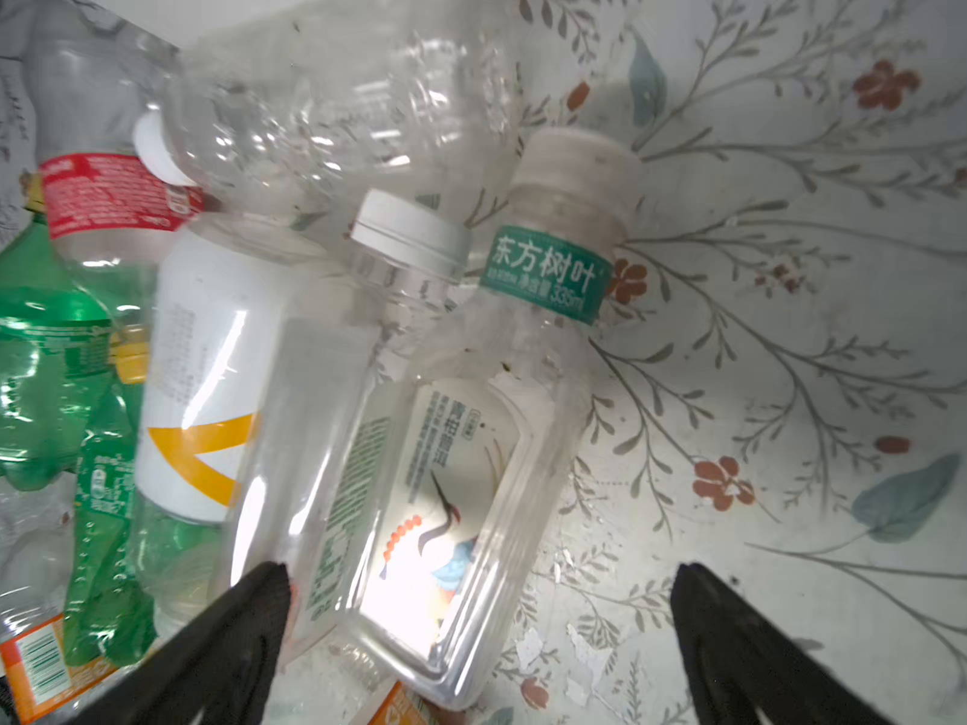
Could you tell me the side and height adjustment to line the gripper up with the green bottle at (40, 328)? No need to be exact.
Answer:
left 23 centimetres, up 0 centimetres
Is the gripper going to be short of the green bottle at (40, 328) even after moving 29 centimetres in the direction it points? Yes or no?
Answer:
no
